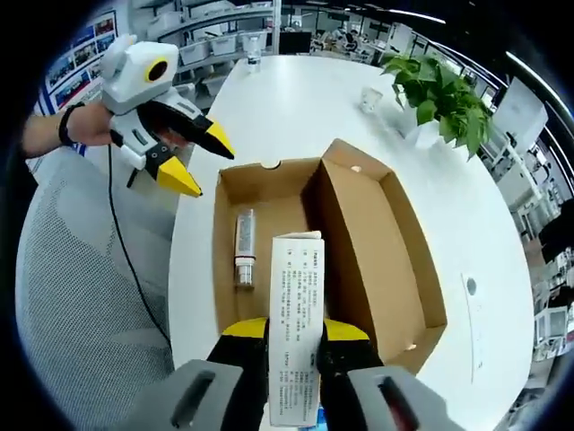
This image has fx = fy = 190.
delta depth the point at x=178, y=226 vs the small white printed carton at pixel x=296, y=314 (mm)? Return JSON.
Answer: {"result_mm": 215}
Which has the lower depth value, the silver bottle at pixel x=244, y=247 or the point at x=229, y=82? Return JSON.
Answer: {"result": "silver bottle at pixel x=244, y=247"}
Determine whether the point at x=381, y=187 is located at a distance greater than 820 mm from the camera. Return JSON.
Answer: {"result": false}
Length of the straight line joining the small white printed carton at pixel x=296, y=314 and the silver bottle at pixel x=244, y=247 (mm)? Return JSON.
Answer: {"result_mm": 188}
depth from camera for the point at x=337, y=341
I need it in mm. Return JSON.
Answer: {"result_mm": 77}
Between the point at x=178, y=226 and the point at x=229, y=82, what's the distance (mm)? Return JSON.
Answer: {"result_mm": 742}
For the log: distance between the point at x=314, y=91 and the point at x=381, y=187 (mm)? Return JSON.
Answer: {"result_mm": 518}
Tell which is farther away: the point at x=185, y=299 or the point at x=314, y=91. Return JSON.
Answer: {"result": "point at x=314, y=91"}
